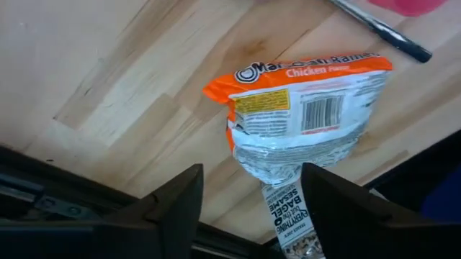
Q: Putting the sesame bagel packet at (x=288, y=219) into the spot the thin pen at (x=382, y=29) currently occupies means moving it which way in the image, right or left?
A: right
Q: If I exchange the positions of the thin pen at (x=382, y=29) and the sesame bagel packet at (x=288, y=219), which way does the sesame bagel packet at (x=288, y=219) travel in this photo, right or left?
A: right
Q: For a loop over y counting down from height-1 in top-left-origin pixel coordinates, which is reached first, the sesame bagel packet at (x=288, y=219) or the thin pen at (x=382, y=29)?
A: the sesame bagel packet
